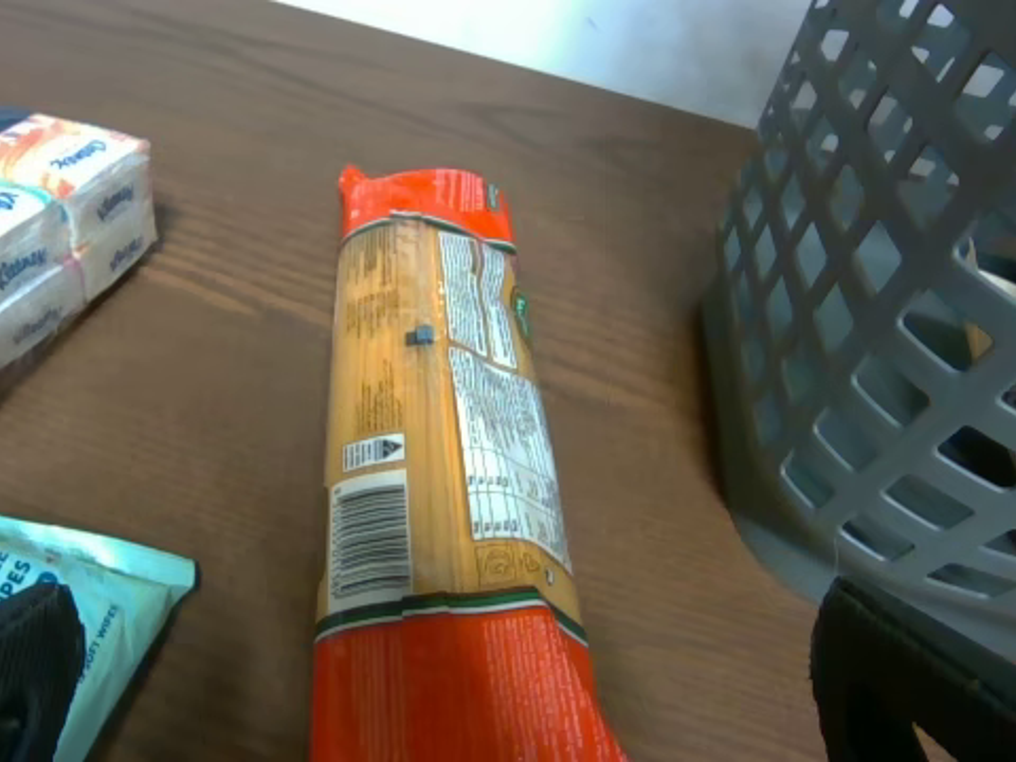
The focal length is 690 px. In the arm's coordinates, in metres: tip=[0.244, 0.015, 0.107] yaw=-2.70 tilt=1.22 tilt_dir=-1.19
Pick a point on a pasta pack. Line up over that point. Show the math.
Pasta pack: at (434, 403)
Going straight down, the gripper lands: below the image
Gap right in the image ≈ 0.024 m
Gap up in the image ≈ 0.117 m
Image right, in the arm's axes = (cos(yaw), sin(yaw)) = (cos(-2.70), sin(-2.70)) = (-0.904, -0.427)
Image up, in the arm's axes = (-sin(yaw), cos(yaw)) = (0.427, -0.904)
Move = gap right × image right + gap up × image up = 0.024 × (-0.904, -0.427) + 0.117 × (0.427, -0.904) = (0.028, -0.116) m
Goal = tip + move = (0.244, 0.015) + (0.028, -0.116) = (0.272, -0.101) m
Length of the move = √(0.028² + (-0.116)²) = 0.119 m
Lined up already (within 0.02 m)? 0.119 ≥ 0.02, so no
